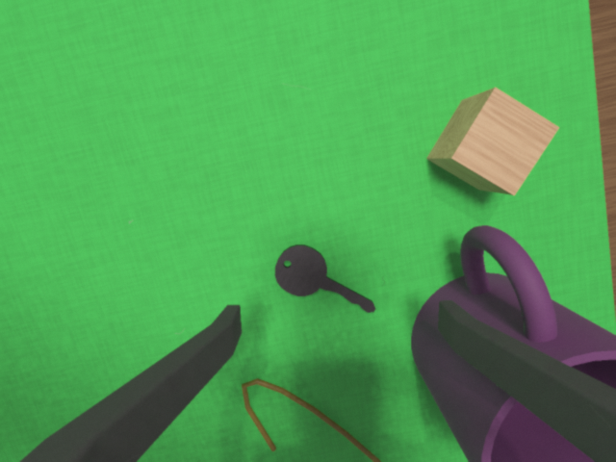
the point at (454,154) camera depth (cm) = 15.2
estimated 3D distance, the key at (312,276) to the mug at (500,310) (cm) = 8.7
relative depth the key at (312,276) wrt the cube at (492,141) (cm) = 3.9
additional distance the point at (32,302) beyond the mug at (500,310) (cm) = 4.2
